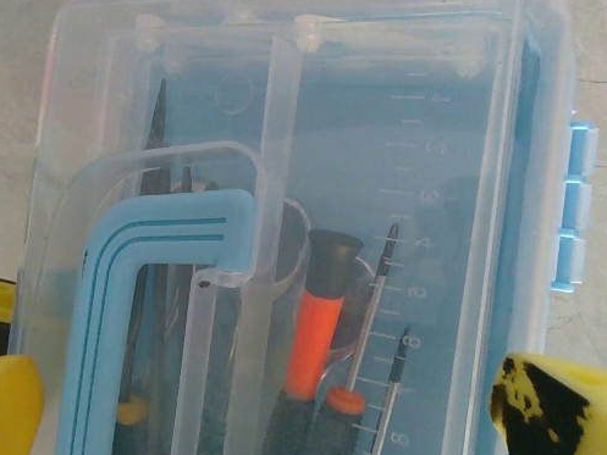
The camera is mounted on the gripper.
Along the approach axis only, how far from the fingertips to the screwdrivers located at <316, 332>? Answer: 4 centimetres or so.
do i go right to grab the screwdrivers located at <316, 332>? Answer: yep
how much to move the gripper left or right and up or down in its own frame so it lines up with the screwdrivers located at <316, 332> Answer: Go 1 centimetre right and 2 centimetres down.
